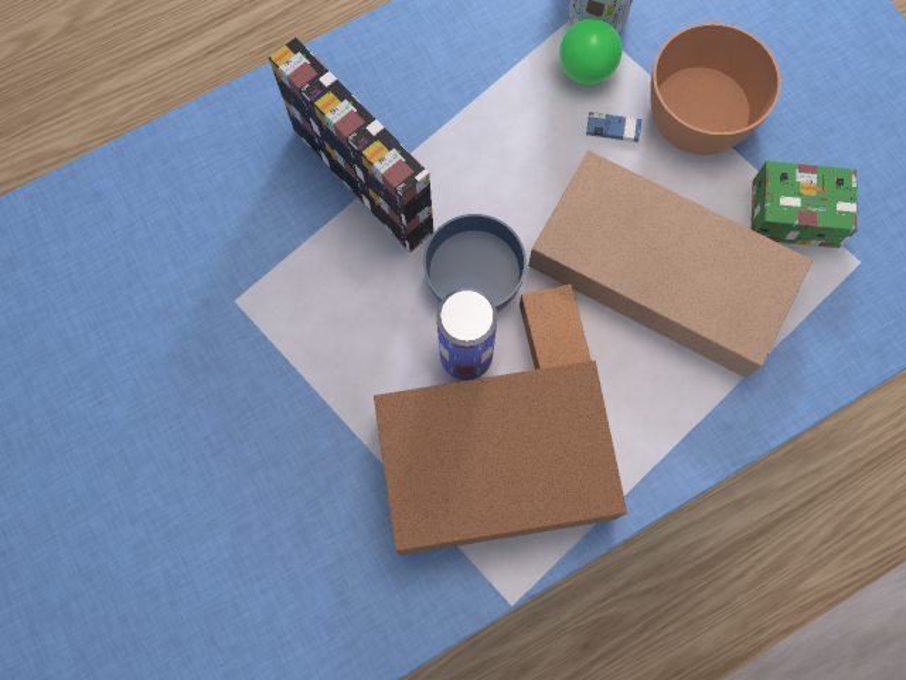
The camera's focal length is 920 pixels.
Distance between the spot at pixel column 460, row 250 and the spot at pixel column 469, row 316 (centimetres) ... 17.3
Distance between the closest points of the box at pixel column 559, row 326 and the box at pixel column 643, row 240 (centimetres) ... 0.8
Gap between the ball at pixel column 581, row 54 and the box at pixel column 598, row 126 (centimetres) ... 2.9
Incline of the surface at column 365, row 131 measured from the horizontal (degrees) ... 0
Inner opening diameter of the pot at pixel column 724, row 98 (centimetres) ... 12.3
